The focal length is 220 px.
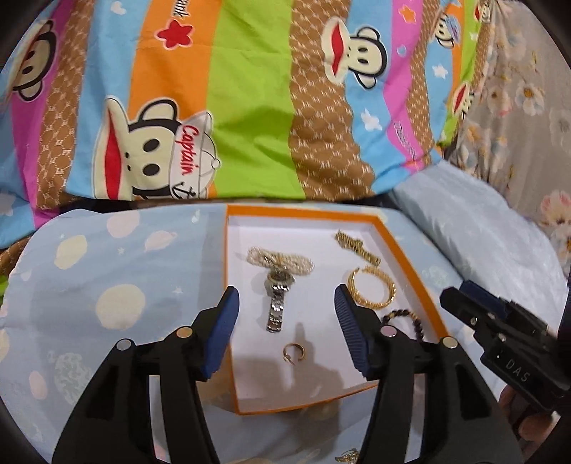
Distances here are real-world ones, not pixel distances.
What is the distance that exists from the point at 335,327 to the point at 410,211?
29.5cm

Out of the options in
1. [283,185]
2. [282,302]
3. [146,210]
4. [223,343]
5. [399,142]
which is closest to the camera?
[223,343]

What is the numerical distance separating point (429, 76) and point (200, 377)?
2.894 feet

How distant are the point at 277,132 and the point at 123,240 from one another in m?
0.291

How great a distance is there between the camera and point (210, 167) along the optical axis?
32.5 centimetres

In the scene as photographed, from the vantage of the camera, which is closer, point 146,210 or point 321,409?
point 321,409

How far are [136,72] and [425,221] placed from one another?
54.3 centimetres

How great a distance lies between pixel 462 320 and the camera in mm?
110

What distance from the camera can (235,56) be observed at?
0.281m

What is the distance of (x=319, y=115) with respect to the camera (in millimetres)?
359

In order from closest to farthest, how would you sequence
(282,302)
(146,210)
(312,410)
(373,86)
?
(312,410)
(282,302)
(146,210)
(373,86)

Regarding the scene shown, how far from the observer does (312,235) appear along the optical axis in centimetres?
27.6

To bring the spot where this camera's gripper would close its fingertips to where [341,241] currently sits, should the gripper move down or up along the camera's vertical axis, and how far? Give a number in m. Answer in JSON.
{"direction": "up", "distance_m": 0.022}

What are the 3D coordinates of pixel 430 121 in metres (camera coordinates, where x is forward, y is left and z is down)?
(0.530, -0.470, -0.358)

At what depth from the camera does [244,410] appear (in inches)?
4.57

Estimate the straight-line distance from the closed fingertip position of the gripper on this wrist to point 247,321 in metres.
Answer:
0.067

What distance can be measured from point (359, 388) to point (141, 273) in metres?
0.222

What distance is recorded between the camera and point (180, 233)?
224 mm

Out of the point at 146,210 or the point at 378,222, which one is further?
the point at 378,222

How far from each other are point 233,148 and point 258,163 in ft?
0.162

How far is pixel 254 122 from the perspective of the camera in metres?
0.326

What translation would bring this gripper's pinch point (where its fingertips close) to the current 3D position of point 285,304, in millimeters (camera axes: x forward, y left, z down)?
(65, 0, 32)

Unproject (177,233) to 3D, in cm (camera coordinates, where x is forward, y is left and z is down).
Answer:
(22.3, 11.9, 0.2)

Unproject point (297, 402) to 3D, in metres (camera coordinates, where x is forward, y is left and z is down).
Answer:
(0.128, -0.009, 0.128)

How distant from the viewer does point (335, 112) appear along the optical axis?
14.67 inches

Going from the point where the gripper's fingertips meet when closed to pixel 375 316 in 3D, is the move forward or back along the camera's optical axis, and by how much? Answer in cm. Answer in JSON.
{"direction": "back", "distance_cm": 4.5}
